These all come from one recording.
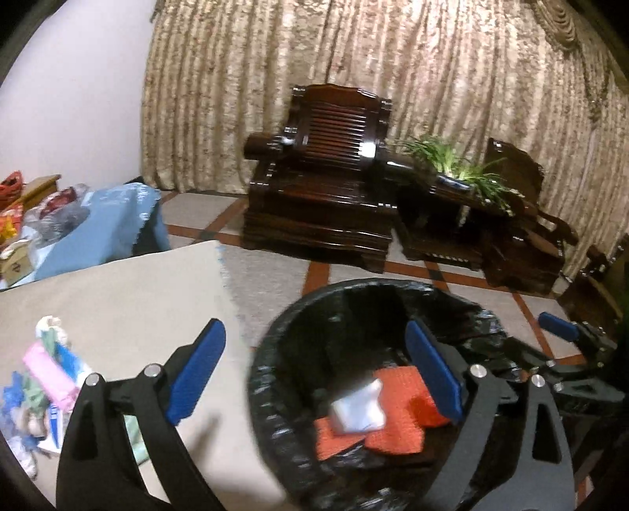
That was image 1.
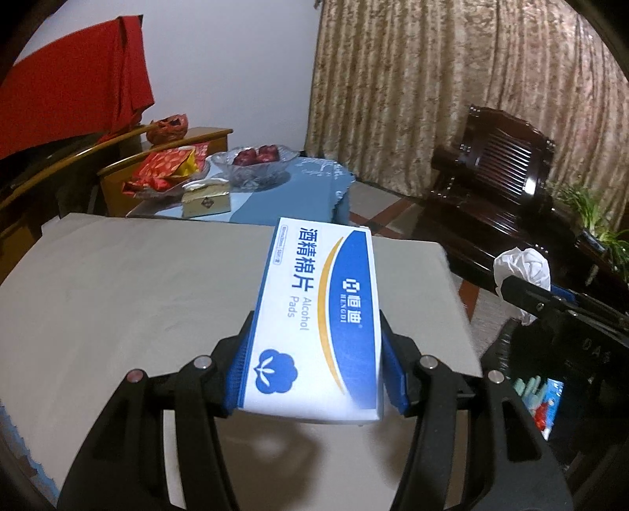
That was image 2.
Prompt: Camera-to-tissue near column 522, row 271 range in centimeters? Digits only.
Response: 12.0

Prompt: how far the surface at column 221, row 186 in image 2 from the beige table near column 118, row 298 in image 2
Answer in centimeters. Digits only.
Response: 34.5

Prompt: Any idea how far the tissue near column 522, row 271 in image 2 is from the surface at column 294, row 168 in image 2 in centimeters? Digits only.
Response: 82.6

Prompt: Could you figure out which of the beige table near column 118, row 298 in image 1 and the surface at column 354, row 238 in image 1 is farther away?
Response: surface at column 354, row 238 in image 1

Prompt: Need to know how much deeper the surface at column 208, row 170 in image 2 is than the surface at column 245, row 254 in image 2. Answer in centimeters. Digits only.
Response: 18.6

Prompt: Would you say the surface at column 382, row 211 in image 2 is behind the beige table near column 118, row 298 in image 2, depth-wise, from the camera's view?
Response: yes

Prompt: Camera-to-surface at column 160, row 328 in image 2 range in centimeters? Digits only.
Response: 28.1

